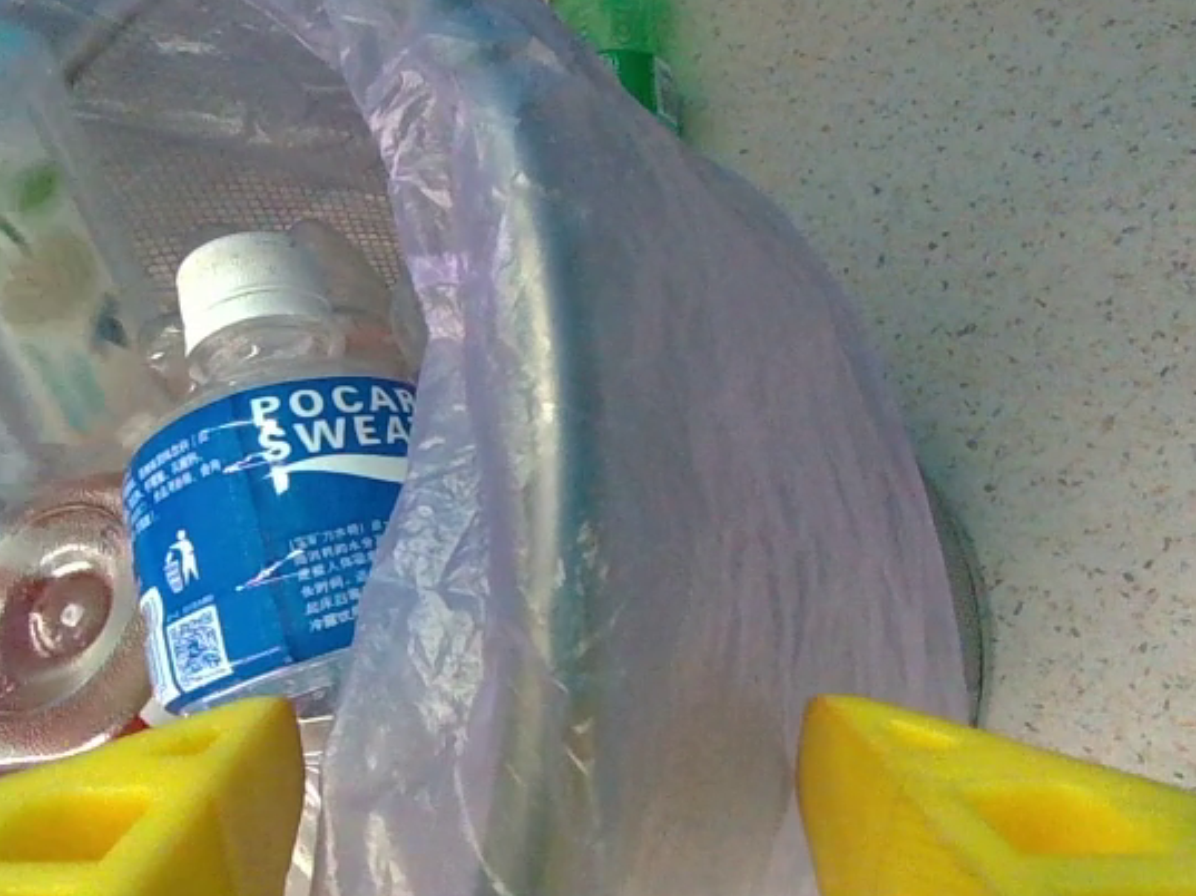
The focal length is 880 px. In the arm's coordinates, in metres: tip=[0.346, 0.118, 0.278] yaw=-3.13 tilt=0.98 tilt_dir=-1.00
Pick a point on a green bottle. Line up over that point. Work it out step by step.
Green bottle: at (613, 1)
Spot straight below the gripper: (548, 740)
Error right in the image ≈ -0.116 m (measured in the arm's xy plane; from this camera angle, the point appears right of the landing spot)
Error up in the image ≈ 0.322 m
Image right, in the arm's axes = (cos(yaw), sin(yaw)) = (cos(-3.13), sin(-3.13)) = (-1.000, -0.012)
Image up, in the arm's axes = (-sin(yaw), cos(yaw)) = (0.012, -1.000)
Move = error right · image right + error up · image up = -0.116 · (-1.000, -0.012) + 0.322 · (0.012, -1.000) = (0.120, -0.321) m
New position = tip + move = (0.346, 0.118) + (0.120, -0.321) = (0.466, -0.203) m
Length of the move = √(0.120² + (-0.321)²) = 0.343 m
Lined up before moving (within 0.02 m)? 0.343 ≥ 0.02, so no
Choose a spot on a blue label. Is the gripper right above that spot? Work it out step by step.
Blue label: at (261, 495)
Spot straight below the gripper: (548, 740)
Error right in the image ≈ -0.060 m
Error up in the image ≈ 0.036 m
Image right, in the arm's axes = (cos(yaw), sin(yaw)) = (cos(-3.13), sin(-3.13)) = (-1.000, -0.012)
Image up, in the arm's axes = (-sin(yaw), cos(yaw)) = (0.012, -1.000)
Move = error right · image right + error up · image up = -0.060 · (-1.000, -0.012) + 0.036 · (0.012, -1.000) = (0.060, -0.035) m
New position = tip + move = (0.346, 0.118) + (0.060, -0.035) = (0.406, 0.083) m
Length of the move = √(0.060² + (-0.035)²) = 0.069 m
Lined up (within 0.02 m)? 0.069 ≥ 0.02, so no
